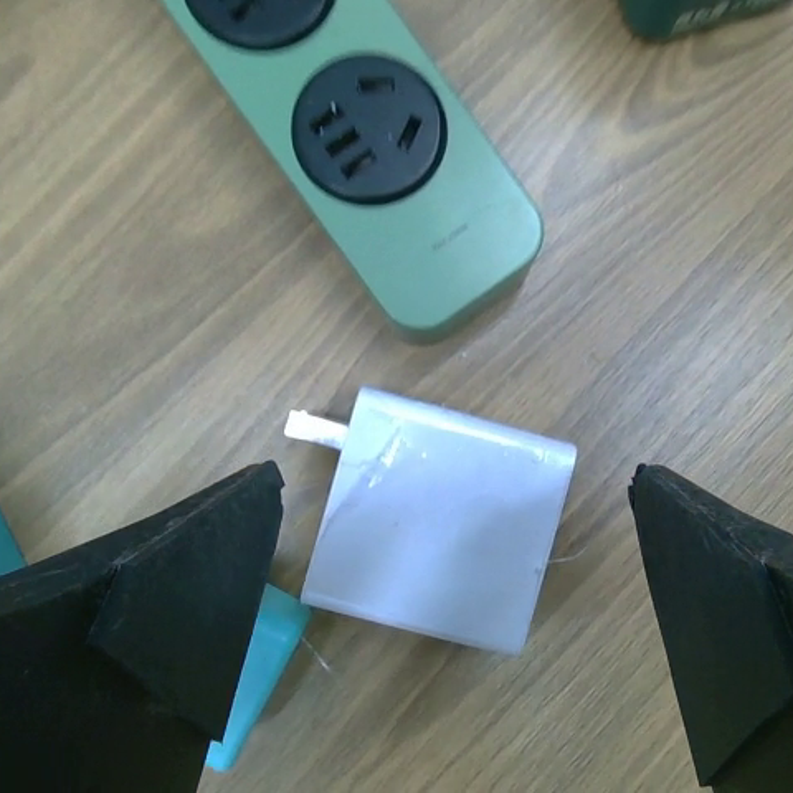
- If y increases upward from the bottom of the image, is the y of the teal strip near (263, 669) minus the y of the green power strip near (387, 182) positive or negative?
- Negative
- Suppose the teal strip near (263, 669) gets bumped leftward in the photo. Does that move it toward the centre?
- No
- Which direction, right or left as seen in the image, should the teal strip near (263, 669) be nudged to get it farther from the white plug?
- Left
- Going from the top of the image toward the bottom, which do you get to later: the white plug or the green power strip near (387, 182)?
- The white plug
